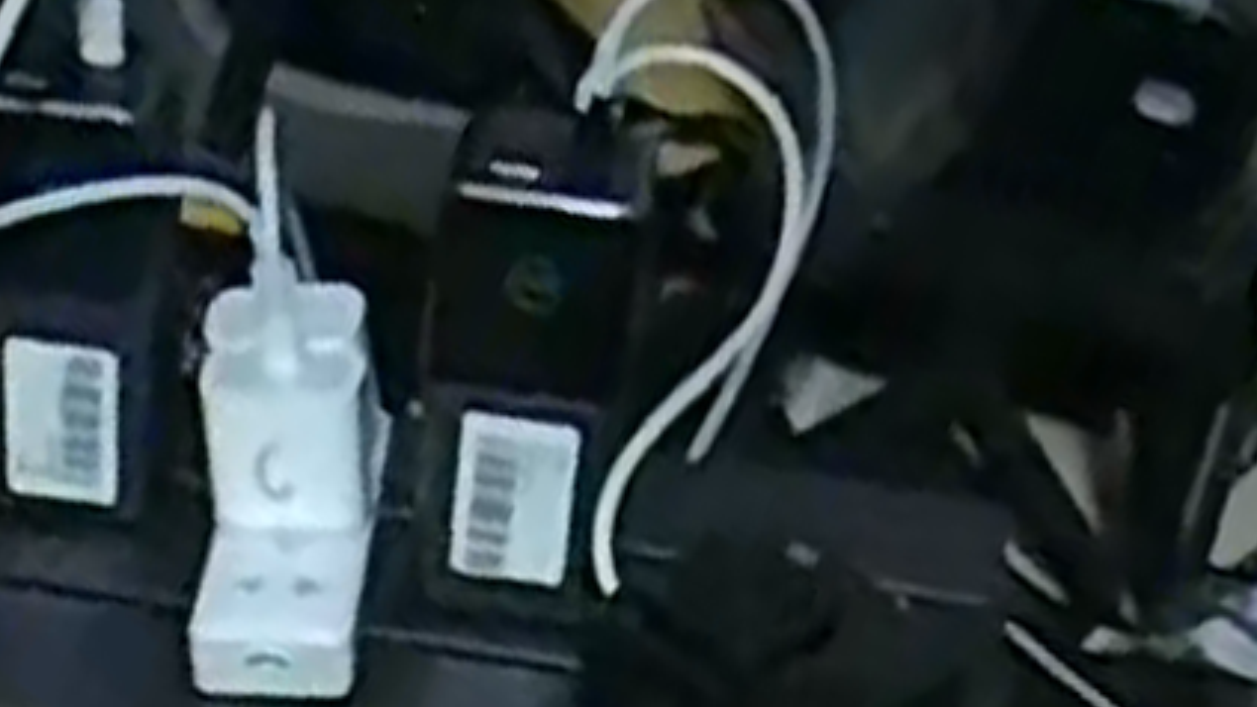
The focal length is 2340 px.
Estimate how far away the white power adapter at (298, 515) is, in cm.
62.6
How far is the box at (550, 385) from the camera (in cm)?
60.7
